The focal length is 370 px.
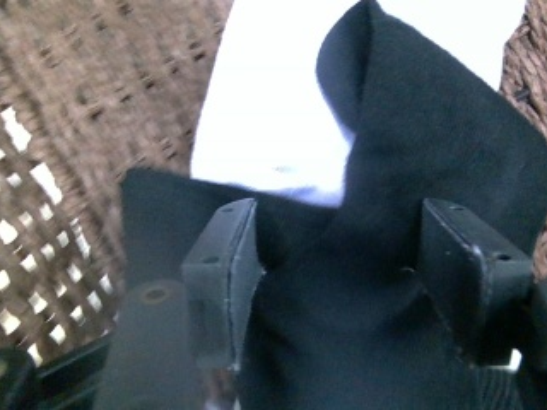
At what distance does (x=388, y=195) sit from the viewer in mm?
103

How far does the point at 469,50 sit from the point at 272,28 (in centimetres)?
6.1

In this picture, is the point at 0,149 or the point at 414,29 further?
the point at 0,149

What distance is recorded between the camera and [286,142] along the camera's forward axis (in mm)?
121

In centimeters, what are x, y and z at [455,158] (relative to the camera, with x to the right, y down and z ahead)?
(5.3, -1.4, 10.4)

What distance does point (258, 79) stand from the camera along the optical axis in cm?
12.7

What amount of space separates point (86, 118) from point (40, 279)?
0.200ft

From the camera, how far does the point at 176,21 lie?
135 mm

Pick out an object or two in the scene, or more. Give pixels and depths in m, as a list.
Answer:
- white cloth (277, 110): 0.129 m
- black cloth (431, 146): 0.101 m

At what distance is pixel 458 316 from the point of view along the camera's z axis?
0.248 feet

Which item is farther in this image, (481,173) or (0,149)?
(0,149)

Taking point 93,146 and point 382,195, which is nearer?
point 382,195

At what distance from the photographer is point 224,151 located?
4.81 inches

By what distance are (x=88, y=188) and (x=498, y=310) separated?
0.15m

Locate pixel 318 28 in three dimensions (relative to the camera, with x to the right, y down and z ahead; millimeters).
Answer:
(12, -48, 100)

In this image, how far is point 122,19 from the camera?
0.14 m

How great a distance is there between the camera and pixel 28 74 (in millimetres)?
147

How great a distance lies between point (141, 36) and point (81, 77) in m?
0.03
